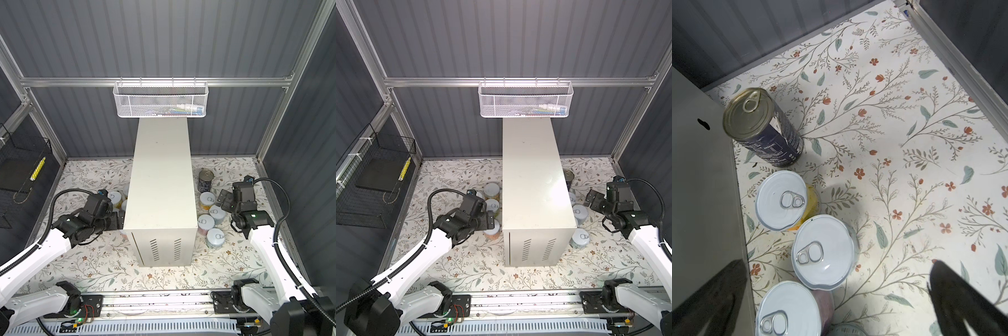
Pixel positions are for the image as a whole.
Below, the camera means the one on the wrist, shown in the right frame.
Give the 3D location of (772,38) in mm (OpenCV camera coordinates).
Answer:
(-159, -288, 438)

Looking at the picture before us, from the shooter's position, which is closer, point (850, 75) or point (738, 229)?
point (738, 229)

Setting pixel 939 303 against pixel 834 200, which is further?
pixel 834 200

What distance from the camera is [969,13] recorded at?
1.078 feet

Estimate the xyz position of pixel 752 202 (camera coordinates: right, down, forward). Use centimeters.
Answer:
(-15.0, 5.5, 32.2)

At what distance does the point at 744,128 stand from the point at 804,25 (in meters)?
0.336

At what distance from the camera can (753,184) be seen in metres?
0.333

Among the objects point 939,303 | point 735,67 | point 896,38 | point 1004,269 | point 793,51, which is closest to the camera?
point 939,303

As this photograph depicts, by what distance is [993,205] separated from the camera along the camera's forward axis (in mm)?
252

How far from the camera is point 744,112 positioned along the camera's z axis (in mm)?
246

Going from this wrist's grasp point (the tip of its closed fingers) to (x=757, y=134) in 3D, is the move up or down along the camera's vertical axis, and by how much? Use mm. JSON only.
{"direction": "up", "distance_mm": 88}

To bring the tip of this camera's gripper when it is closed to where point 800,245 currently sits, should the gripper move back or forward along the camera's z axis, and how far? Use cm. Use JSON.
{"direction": "forward", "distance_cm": 13.0}

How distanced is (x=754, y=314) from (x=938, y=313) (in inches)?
10.63

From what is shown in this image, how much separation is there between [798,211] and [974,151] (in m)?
0.263

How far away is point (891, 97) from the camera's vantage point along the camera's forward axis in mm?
333

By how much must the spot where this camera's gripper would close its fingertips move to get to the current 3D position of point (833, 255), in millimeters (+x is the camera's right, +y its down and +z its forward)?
(-6, 45, 120)

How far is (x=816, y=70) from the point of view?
388mm

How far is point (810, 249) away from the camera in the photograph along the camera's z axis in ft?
0.728

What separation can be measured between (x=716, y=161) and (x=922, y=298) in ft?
1.153

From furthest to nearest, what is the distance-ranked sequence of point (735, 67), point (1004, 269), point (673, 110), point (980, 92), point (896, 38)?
point (735, 67) > point (896, 38) > point (980, 92) > point (673, 110) > point (1004, 269)

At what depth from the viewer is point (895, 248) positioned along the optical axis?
259mm

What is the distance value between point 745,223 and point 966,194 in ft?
1.116

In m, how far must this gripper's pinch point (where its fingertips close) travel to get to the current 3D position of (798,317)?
0.153

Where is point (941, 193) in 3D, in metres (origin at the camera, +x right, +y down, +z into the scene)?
(0.143, 0.034, 0.269)

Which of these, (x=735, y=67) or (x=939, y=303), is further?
(x=735, y=67)

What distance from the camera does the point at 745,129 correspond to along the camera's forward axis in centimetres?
23.9

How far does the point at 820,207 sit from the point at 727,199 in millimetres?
148
